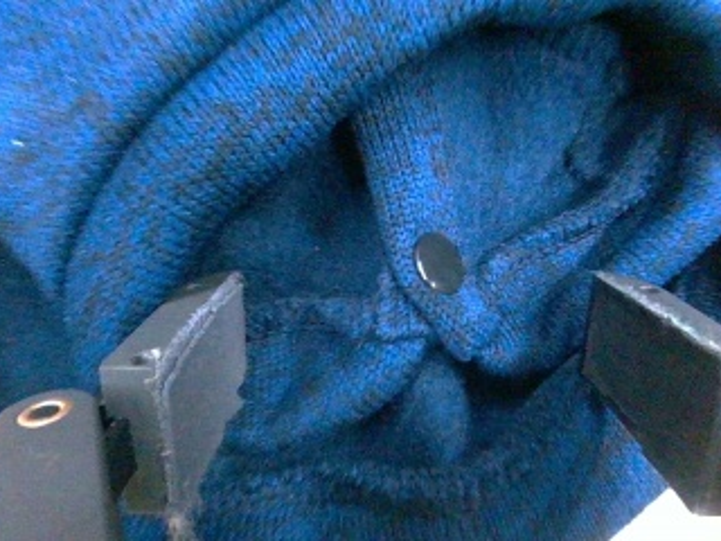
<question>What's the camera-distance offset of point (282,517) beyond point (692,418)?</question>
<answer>2.2cm</answer>
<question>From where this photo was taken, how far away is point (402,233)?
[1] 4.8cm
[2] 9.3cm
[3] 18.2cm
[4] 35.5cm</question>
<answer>2</answer>
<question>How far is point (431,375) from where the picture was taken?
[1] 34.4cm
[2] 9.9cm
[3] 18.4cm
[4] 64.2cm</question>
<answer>2</answer>
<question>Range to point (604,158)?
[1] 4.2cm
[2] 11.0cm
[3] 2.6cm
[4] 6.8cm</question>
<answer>2</answer>
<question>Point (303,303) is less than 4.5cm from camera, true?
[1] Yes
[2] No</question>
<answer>2</answer>
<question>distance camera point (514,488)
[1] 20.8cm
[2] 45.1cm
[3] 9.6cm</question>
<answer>3</answer>
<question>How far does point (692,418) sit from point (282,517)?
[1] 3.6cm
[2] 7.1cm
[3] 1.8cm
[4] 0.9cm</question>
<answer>2</answer>
